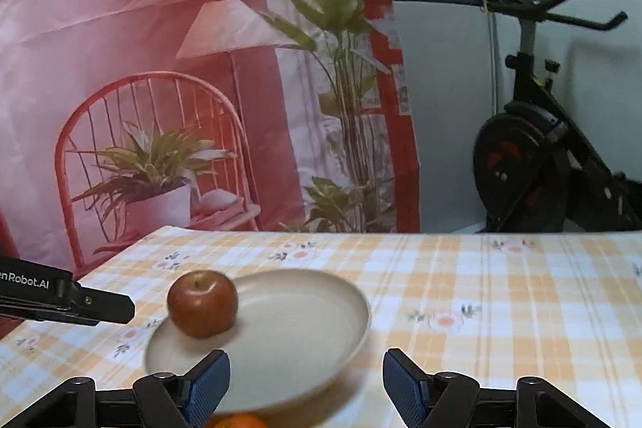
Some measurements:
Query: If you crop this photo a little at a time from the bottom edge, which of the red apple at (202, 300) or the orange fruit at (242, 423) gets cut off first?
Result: The orange fruit
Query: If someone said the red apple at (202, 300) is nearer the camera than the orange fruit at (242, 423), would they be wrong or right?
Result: Wrong
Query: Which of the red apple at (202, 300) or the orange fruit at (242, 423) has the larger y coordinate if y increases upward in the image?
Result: The red apple
